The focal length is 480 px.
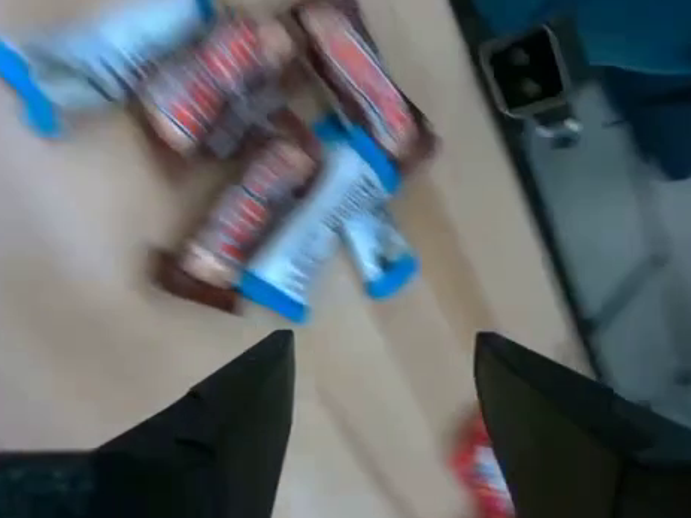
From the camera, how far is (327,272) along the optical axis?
24.1 cm

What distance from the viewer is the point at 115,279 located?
0.191m

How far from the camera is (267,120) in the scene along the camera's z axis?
8.36 inches

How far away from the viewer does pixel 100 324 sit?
188 mm

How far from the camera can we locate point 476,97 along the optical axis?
0.297 metres

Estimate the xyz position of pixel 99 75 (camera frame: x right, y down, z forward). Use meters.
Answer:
(-0.089, -0.066, 0.173)

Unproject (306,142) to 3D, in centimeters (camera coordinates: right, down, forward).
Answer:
(-1.8, -5.3, 22.1)

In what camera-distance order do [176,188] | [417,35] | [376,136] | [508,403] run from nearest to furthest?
[508,403] < [176,188] < [376,136] < [417,35]

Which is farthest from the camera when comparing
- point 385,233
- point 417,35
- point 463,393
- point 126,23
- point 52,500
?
point 463,393

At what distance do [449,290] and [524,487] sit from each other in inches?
8.14

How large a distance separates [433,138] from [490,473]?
0.656 feet

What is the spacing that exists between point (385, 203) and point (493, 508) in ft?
0.657

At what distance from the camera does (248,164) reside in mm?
200

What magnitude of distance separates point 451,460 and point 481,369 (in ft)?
0.701

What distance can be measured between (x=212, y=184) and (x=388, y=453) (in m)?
0.170

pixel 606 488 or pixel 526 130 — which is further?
pixel 526 130

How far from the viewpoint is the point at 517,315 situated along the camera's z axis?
31.8 cm

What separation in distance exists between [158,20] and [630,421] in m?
0.197

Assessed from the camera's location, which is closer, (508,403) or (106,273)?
(508,403)

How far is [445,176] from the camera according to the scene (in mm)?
284

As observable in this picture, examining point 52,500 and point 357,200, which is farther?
point 357,200

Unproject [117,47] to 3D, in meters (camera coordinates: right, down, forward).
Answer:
(-0.084, -0.078, 0.176)

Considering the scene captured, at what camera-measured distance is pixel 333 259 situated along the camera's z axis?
243 millimetres
